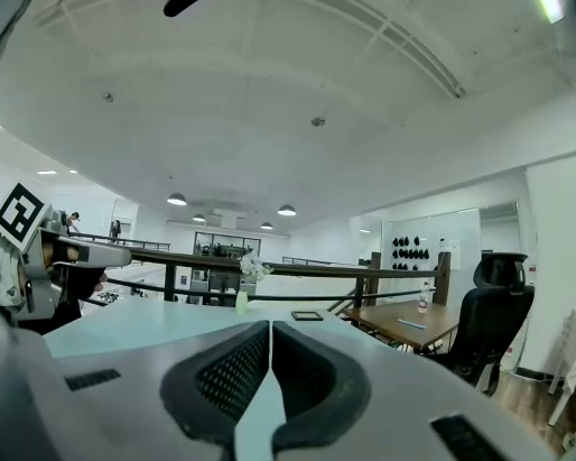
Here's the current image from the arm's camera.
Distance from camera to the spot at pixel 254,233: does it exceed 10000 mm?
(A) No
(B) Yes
(A)
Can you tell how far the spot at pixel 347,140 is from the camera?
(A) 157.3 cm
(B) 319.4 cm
(B)
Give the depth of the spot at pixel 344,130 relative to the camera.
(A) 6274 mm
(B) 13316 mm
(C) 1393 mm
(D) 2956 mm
(D)
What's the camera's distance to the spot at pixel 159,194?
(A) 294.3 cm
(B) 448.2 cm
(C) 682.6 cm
(B)
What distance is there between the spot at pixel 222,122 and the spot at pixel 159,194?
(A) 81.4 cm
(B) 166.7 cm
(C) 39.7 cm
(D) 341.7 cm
(D)
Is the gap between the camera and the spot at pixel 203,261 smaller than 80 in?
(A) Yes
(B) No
(A)
